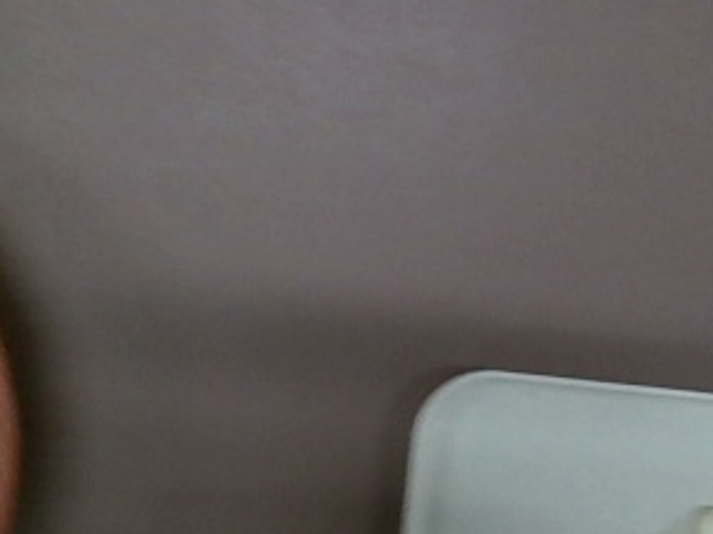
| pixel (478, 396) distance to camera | 44 cm. |
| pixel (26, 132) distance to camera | 43 cm. |
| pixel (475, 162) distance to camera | 43 cm. |
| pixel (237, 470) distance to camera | 44 cm. |
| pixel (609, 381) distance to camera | 44 cm. |
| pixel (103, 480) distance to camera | 44 cm. |
